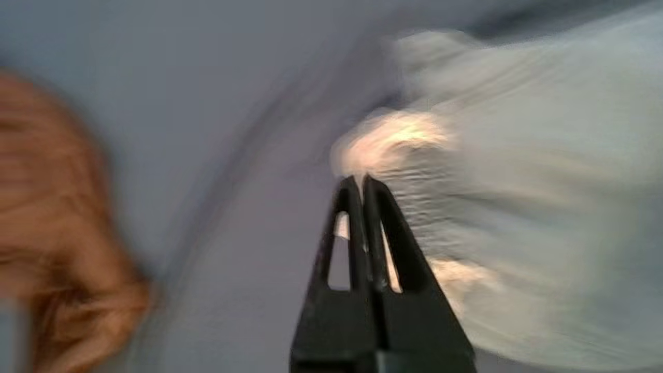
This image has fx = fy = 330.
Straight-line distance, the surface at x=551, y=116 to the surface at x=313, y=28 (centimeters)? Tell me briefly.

About 20.1 centimetres apart.

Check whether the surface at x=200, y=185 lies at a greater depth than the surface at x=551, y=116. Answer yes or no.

Yes

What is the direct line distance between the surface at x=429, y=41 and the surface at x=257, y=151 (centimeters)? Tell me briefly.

17.0 centimetres or so.

